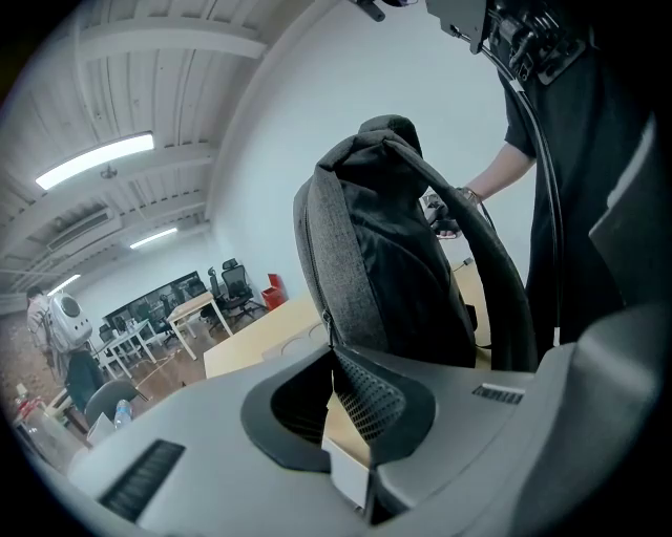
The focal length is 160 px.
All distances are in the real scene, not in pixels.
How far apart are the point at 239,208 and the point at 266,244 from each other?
76.5 cm

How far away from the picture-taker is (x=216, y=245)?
3919 millimetres

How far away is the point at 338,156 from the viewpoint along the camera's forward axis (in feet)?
0.263

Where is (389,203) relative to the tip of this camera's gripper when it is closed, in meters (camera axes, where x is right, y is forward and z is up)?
(0.035, 0.003, 0.100)

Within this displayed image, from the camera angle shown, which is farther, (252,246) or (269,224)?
(252,246)

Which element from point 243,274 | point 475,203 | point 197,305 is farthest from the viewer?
point 243,274

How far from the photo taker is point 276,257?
72.26 inches

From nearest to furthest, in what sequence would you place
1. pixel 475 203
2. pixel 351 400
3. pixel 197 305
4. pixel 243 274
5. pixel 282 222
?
pixel 351 400, pixel 475 203, pixel 282 222, pixel 197 305, pixel 243 274

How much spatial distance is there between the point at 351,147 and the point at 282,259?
1.782m

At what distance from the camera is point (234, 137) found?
1476mm

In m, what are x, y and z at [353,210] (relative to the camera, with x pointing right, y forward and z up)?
(0.012, 0.091, 0.032)

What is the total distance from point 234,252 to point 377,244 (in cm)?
343.5

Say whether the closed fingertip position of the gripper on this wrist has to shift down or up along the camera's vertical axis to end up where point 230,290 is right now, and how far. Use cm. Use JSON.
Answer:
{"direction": "down", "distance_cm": 43.5}

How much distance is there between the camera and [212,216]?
318.4 centimetres

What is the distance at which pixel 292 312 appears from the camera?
793 mm

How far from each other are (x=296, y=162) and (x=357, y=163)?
1.300m

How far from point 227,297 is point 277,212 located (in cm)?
234.9

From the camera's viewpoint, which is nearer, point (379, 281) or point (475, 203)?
point (379, 281)

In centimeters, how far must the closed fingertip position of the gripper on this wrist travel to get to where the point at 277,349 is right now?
38.5

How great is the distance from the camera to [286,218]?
1.448m

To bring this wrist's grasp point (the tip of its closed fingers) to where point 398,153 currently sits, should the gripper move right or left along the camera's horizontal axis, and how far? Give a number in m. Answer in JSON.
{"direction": "right", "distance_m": 0.037}

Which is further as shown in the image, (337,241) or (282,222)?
(282,222)

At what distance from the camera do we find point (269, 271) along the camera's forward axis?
212.0 cm

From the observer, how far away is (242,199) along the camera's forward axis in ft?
6.221

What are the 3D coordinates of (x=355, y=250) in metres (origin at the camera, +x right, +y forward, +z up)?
(0.012, 0.087, 0.008)

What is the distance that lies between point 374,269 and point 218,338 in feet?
10.584

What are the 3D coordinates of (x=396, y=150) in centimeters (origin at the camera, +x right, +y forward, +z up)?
(4.3, 9.0, 7.8)
